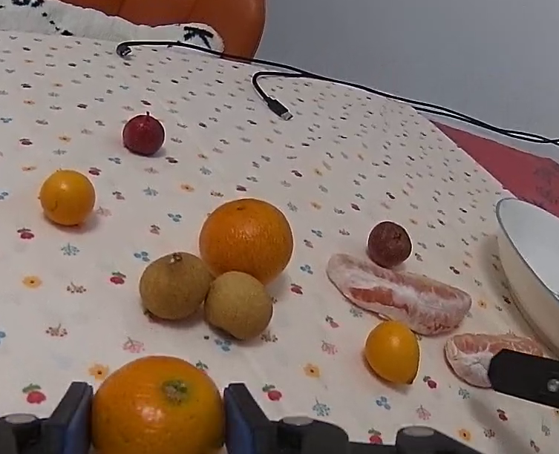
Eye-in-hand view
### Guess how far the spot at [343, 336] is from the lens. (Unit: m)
0.255 metres.

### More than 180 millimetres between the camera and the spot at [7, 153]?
Yep.

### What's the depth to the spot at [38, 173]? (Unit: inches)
10.4 inches.

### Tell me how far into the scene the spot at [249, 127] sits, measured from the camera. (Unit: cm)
42.9 centimetres.

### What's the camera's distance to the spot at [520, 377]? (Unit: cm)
21.5 centimetres.

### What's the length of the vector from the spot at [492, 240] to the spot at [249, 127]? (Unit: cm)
22.4 centimetres.

